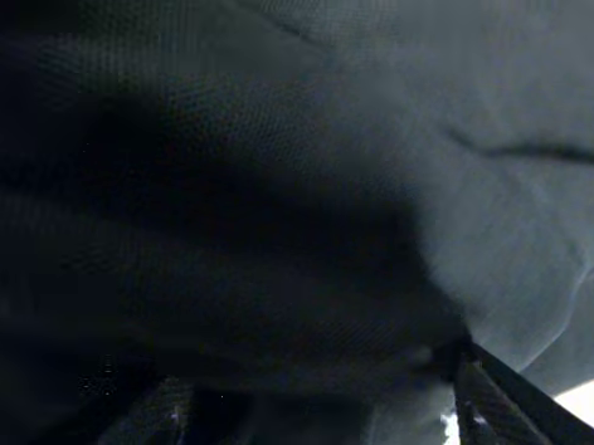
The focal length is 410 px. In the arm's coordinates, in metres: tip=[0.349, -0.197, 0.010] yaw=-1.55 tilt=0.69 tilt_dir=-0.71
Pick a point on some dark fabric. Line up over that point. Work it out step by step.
Dark fabric: pixel (522, 150)
Going straight down, the gripper lands at: (289, 347)
Error right in the picture ≈ 0.095 m
Error up in the picture ≈ 0.063 m
Picture right, in the arm's axes = (cos(yaw), sin(yaw)) = (cos(-1.55), sin(-1.55)) = (0.021, -1.000)
Picture up, in the arm's axes = (-sin(yaw), cos(yaw)) = (1.000, 0.021)
Move = error right * picture right + error up * picture up = 0.095 * (0.021, -1.000) + 0.063 * (1.000, 0.021) = (0.065, -0.094) m
Goal = tip + move = (0.349, -0.197) + (0.065, -0.094) = (0.414, -0.291) m
Length of the move = sqrt(0.065^2 + (-0.094)^2) = 0.114 m
Lined up already (within 0.02 m)? 0.114 >= 0.02, so no
